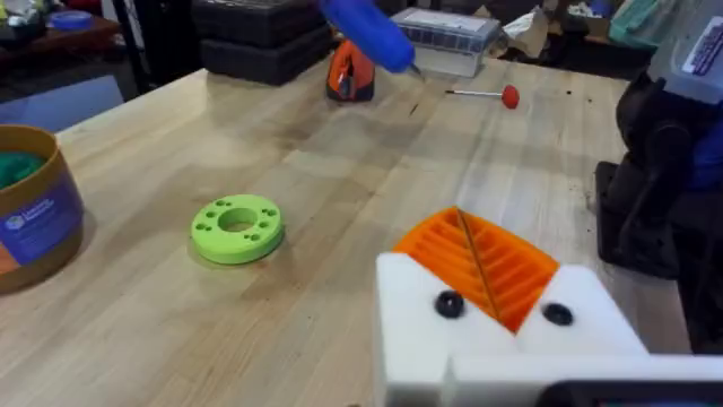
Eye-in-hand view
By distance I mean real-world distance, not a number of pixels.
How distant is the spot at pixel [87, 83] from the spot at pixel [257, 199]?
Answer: 126.5 centimeters
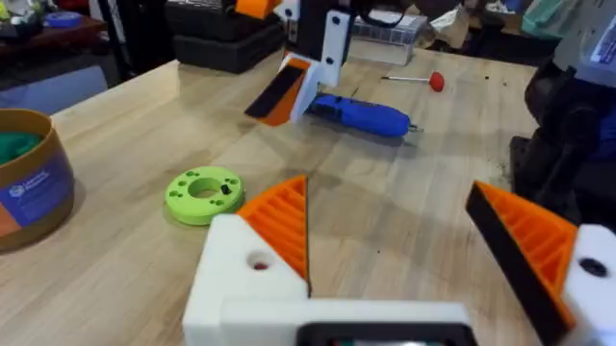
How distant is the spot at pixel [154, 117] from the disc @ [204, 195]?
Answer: 23.5 centimeters
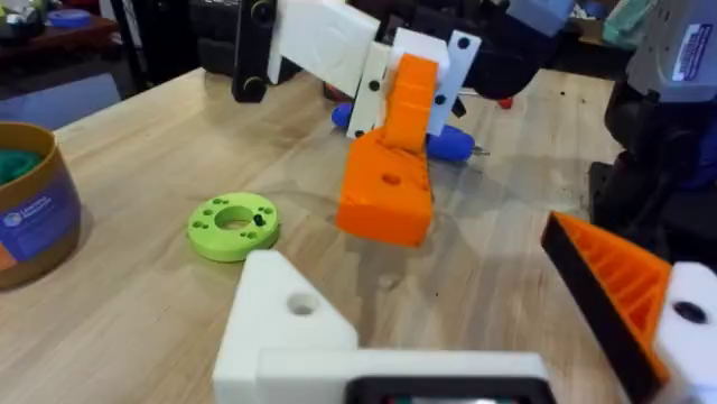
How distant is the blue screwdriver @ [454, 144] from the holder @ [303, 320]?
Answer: 43.7 centimeters
